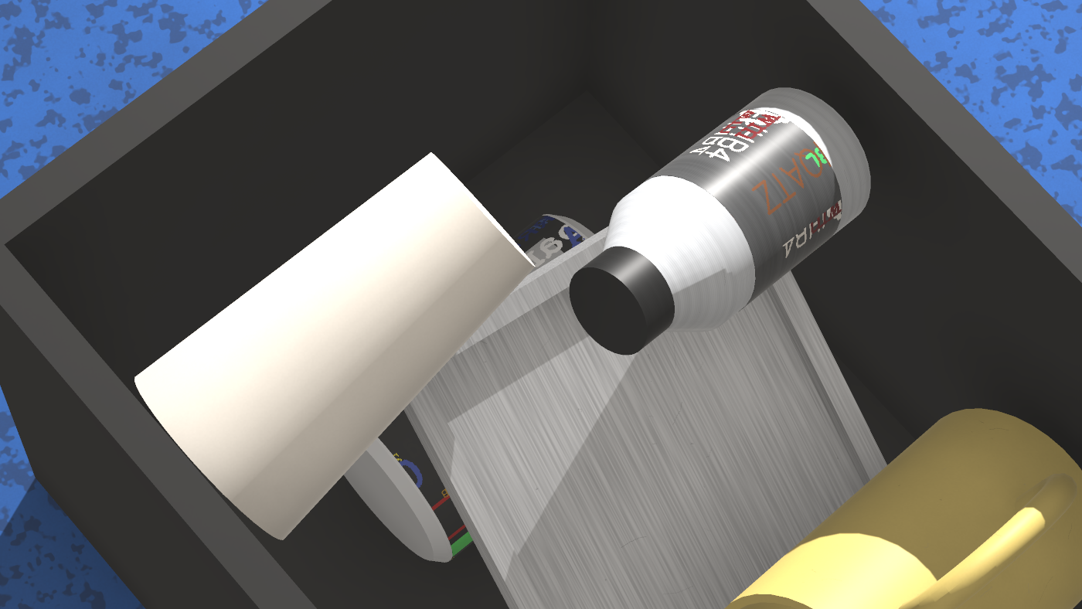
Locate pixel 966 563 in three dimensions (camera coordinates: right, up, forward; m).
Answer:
(0.126, -0.077, 1.018)

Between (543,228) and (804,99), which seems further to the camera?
(543,228)

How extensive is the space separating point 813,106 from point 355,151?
177 mm

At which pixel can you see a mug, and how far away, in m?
(946, 529), 1.059 m

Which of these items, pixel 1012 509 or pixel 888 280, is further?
pixel 888 280

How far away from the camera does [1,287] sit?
1008 millimetres

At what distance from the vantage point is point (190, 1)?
128.7 centimetres

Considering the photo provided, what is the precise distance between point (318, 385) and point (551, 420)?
4.14 inches

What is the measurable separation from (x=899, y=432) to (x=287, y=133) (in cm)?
26.4

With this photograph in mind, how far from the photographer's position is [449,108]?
1187mm

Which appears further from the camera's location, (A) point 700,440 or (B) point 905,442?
(B) point 905,442

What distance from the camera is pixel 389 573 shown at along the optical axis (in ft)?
3.950

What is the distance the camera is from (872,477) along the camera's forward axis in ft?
3.647

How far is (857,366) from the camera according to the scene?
1.226 metres

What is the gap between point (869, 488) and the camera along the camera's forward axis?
108.5 cm

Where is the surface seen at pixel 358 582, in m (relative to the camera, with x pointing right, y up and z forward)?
(-0.064, -0.097, 1.203)

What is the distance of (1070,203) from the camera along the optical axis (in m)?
1.263

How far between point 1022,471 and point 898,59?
0.461 ft
